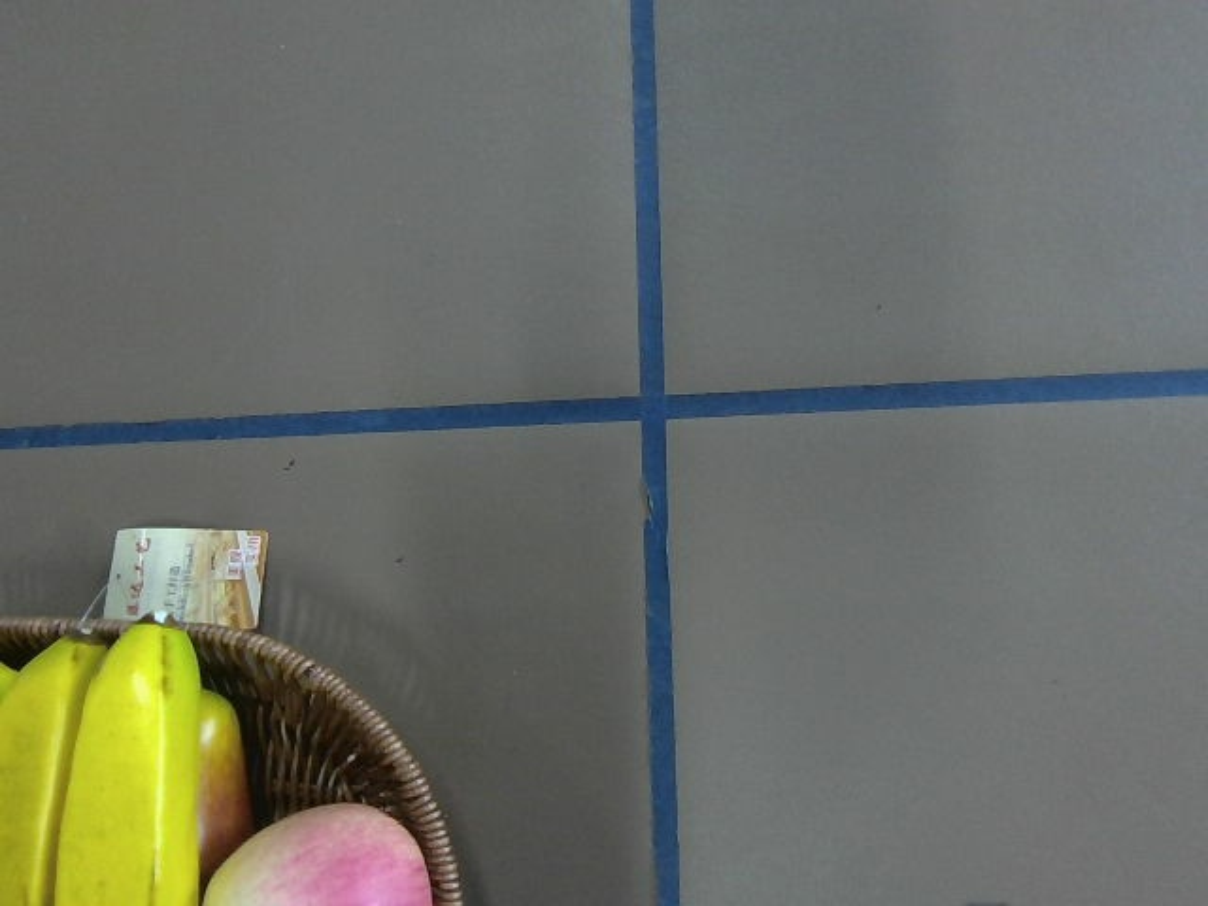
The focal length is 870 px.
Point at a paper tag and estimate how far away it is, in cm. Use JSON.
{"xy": [191, 574], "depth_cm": 37.5}
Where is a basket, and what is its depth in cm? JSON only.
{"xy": [321, 746], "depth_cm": 35.7}
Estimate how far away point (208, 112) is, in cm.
40.2
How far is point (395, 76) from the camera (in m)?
0.391
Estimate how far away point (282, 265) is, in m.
0.390
